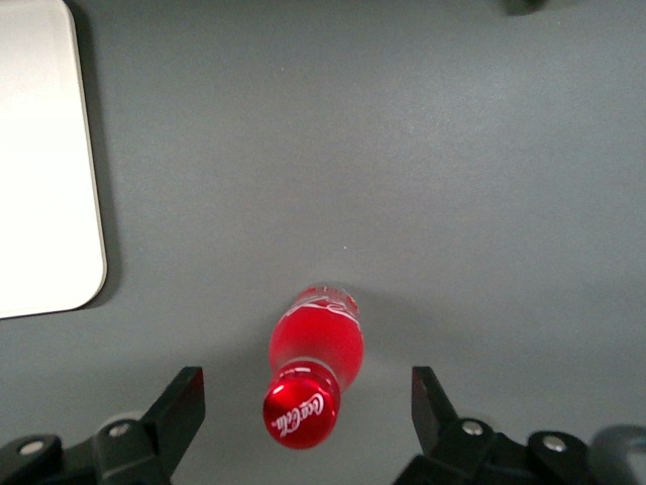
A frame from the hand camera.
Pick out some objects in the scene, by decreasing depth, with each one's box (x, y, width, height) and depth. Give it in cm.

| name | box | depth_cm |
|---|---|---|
| white tray | [0, 0, 106, 318] | 32.0 |
| red coca-cola bottle | [263, 286, 100, 163] | 16.1 |

